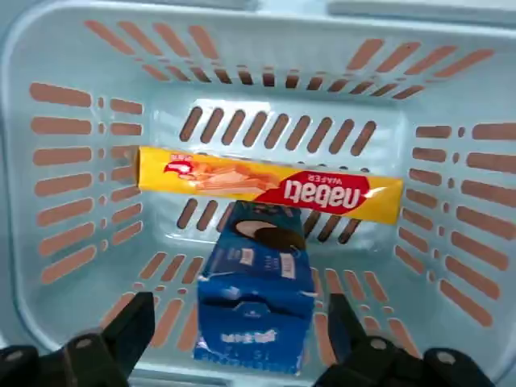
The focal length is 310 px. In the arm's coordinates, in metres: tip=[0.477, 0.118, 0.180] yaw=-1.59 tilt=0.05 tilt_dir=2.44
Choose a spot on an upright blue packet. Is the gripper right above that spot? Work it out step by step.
Upright blue packet: at (254, 302)
Going straight down, the gripper lands at: (243, 295)
Gap right in the image ≈ 0.006 m
Gap up in the image ≈ -0.005 m
Image right, in the arm's axes = (cos(yaw), sin(yaw)) = (cos(-1.59), sin(-1.59)) = (-0.019, -1.000)
Image up, in the arm's axes = (-sin(yaw), cos(yaw)) = (1.000, -0.019)
Move = gap right × image right + gap up × image up = 0.006 × (-0.019, -1.000) + (-0.005) × (1.000, -0.019) = (-0.005, -0.006) m
New position = tip + move = (0.477, 0.118) + (-0.005, -0.006) = (0.472, 0.112) m
Length of the move = √((-0.005)² + (-0.006)²) = 0.008 m
Lined up (within 0.02 m)? 0.008 < 0.02, so yes
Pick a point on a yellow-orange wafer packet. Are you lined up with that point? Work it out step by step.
Yellow-orange wafer packet: at (266, 181)
Going straight down, the gripper lands at: (243, 295)
Gap right in the image ≈ 0.010 m
Gap up in the image ≈ 0.050 m
Image right, in the arm's axes = (cos(yaw), sin(yaw)) = (cos(-1.59), sin(-1.59)) = (-0.019, -1.000)
Image up, in the arm's axes = (-sin(yaw), cos(yaw)) = (1.000, -0.019)
Move = gap right × image right + gap up × image up = 0.010 × (-0.019, -1.000) + 0.050 × (1.000, -0.019) = (0.050, -0.011) m
New position = tip + move = (0.477, 0.118) + (0.050, -0.011) = (0.527, 0.107) m
Length of the move = √(0.050² + (-0.011)²) = 0.051 m
Lined up (within 0.02 m)? 0.051 ≥ 0.02, so no
